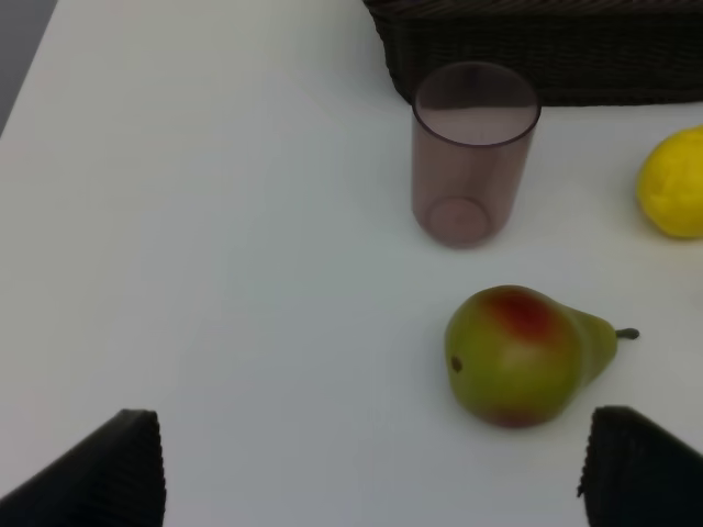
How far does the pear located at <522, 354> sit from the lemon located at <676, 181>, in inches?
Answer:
A straight line from the lemon located at <676, 181> to the pear located at <522, 354> would be 5.6 inches long.
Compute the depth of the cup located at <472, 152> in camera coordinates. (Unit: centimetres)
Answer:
Along the camera's viewing axis, the cup located at <472, 152> is 30.1 centimetres out.
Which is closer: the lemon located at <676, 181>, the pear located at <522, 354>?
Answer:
When the lemon located at <676, 181> and the pear located at <522, 354> are compared by distance to the camera, the closer is the pear.
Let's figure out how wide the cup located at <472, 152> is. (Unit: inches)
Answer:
To fit around the cup located at <472, 152>, the fingers should spread 2.2 inches.
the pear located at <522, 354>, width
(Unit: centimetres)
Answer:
The breadth of the pear located at <522, 354> is about 6.1 centimetres.
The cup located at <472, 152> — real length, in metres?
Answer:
At its longest, the cup located at <472, 152> measures roughly 0.097 metres.
